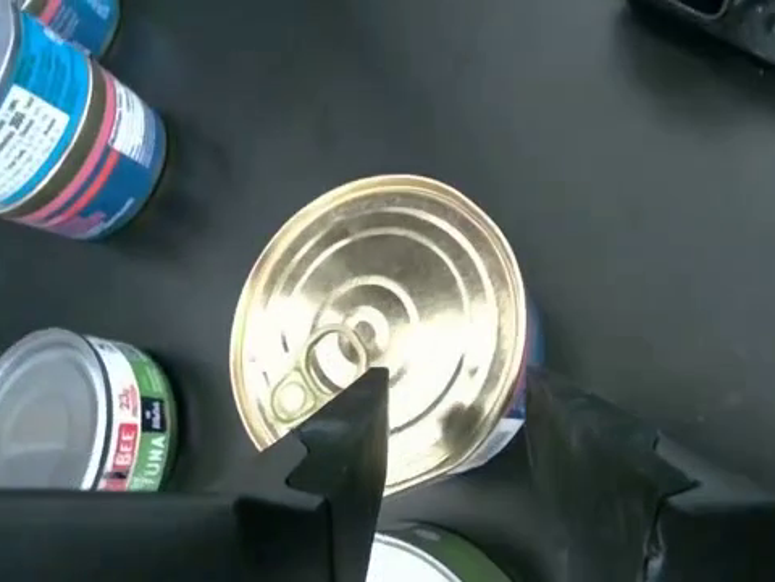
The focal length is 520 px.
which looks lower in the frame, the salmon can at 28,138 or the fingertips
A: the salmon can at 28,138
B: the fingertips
B: the fingertips

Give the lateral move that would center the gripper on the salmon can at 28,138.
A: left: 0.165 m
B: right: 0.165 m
A: left: 0.165 m

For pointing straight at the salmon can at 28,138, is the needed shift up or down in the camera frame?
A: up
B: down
A: up

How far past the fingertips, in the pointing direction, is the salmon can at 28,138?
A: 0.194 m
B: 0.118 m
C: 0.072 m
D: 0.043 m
B: 0.118 m

